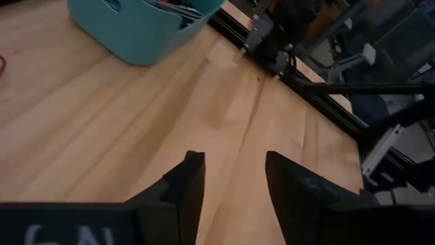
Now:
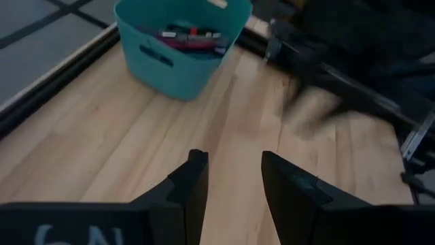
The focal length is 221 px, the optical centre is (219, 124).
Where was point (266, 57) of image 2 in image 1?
[243, 48]
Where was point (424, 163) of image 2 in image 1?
[377, 184]
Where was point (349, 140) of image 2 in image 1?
[315, 149]
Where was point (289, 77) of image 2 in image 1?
[265, 74]
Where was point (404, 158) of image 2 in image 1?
[364, 175]
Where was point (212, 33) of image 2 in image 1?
[186, 7]
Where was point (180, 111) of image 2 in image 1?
[134, 81]
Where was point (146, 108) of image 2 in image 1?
[89, 68]
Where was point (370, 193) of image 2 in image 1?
hidden
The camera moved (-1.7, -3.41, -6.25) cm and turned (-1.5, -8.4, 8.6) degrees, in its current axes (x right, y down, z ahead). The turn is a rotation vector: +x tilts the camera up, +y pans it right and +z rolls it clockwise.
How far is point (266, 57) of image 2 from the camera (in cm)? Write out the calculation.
Same point in image 1: (243, 48)
Lens distortion: small
Without the rotation = (243, 48) rotated by (1.5, 8.4, -8.6) degrees = (264, 34)
Parallax in y = 34 − 57 = -23 px
Pixels from centre = 34 − 124 = -90 px
Depth = (focal length × move down − pixels from centre × move ahead) ÷ parallax = (221 × (-3.41) − (-90) × (-6.25)) ÷ (-23) = (-753.61 − 562.5) ÷ (-23) = -1316.11 ÷ (-23) = 57.2 cm
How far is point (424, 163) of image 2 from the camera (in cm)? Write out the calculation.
Same point in image 1: (377, 184)
Lens distortion: small
Without the rotation = (377, 184) rotated by (1.5, 8.4, -8.6) degrees = (439, 155)
Parallax in x = 439 − 424 = 15 px
Pixels from centre = 439 − 219 = 220 px
Depth = (focal length × move right − pixels from centre × move ahead) ÷ parallax = (221 × (-1.7) − 220 × (-6.25)) ÷ 15 = (-375.7 − (-1375)) ÷ 15 = 999.3 ÷ 15 = 66.6 cm
